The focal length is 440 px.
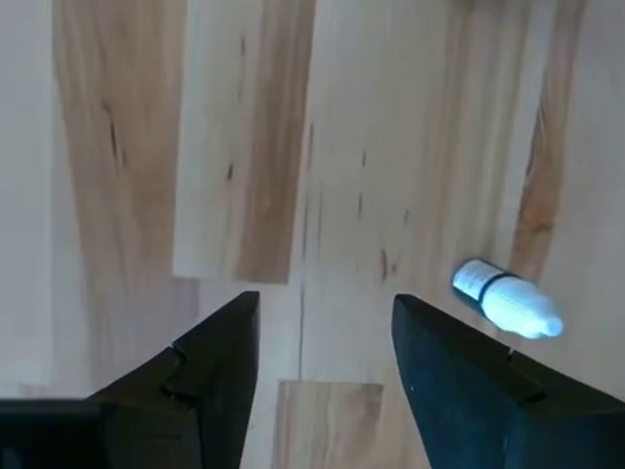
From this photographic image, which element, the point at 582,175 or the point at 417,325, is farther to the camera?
the point at 582,175

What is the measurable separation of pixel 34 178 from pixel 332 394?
0.466 ft

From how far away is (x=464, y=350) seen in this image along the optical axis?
7.6 cm

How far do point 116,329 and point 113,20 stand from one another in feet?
0.37

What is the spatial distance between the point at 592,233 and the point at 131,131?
0.18 meters

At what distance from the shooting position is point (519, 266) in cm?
18.0

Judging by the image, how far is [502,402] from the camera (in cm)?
6.3

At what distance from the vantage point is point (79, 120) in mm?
151

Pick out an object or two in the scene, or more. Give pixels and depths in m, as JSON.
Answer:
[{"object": "whitish-capped bottle", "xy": [507, 300], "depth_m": 0.146}]

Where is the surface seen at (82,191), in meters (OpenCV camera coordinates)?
(-0.084, -0.016, 0.155)

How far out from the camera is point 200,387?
59 mm

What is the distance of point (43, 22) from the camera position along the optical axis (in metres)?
0.14

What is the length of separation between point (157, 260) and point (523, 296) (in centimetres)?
12.9

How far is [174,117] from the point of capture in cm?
15.5

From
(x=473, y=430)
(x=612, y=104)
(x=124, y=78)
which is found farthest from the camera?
(x=612, y=104)

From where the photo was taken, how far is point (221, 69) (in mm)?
154

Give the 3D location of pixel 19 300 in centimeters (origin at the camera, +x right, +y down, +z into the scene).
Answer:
(-11.1, 2.5, 15.9)

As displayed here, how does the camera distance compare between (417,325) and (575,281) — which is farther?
(575,281)
